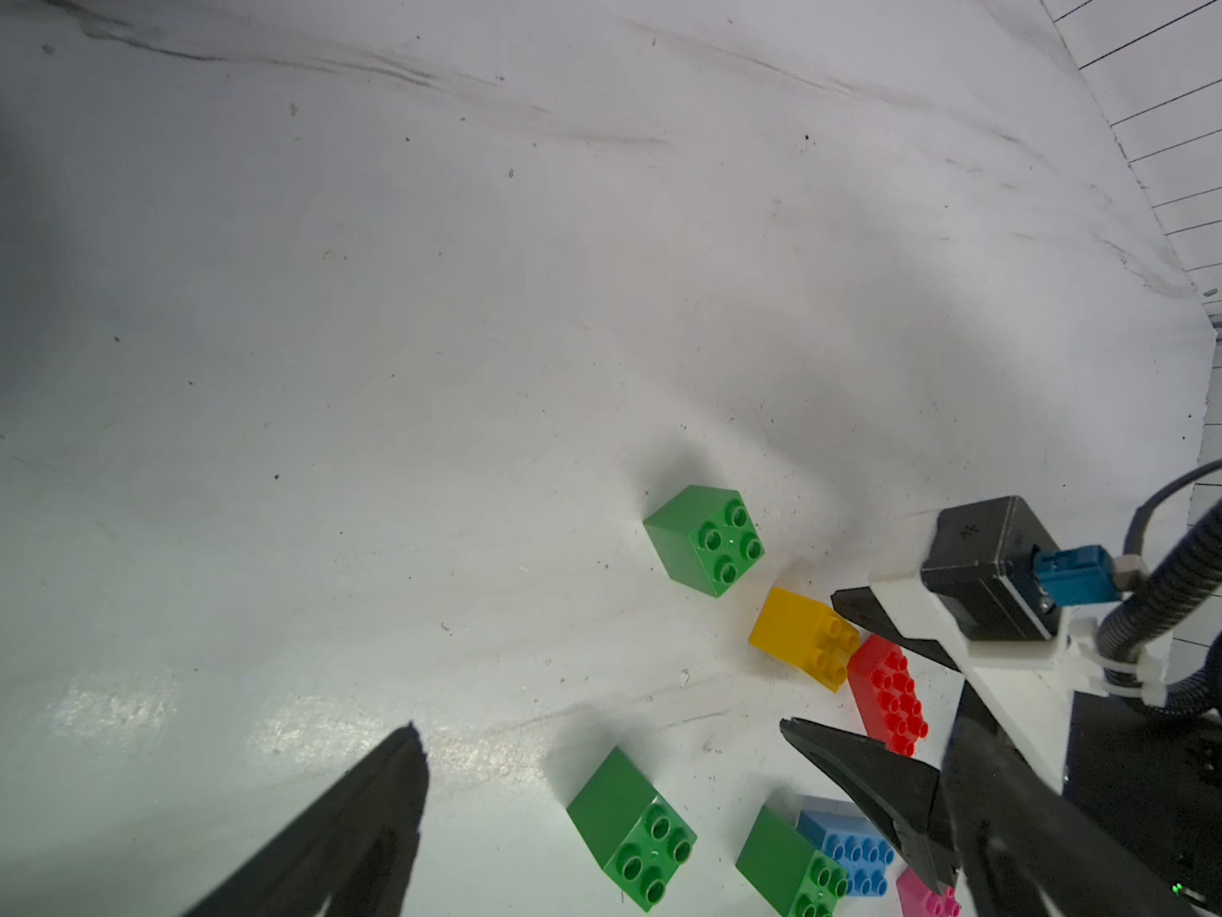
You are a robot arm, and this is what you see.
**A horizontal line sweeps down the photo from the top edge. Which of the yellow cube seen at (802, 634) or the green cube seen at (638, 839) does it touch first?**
the yellow cube

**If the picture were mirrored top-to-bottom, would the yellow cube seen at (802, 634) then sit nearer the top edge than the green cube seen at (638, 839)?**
no

